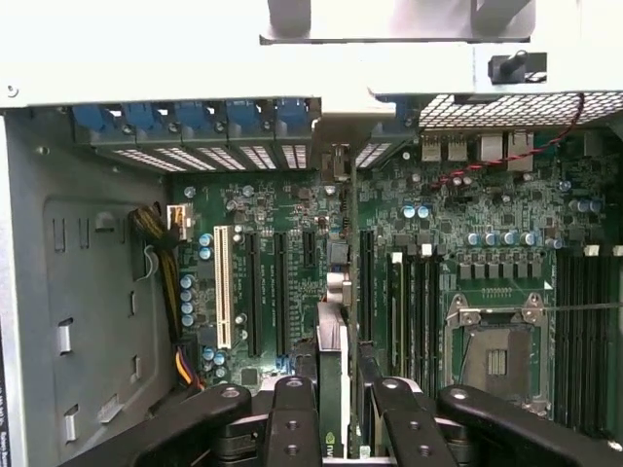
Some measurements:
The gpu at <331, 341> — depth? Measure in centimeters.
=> 13.8cm
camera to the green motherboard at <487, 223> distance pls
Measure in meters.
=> 0.275m
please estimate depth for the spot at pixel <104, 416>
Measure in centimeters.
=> 18.9cm
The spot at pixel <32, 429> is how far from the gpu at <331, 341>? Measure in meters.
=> 0.115m
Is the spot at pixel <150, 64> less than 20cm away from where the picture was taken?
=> yes
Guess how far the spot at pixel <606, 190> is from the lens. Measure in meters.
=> 0.275m
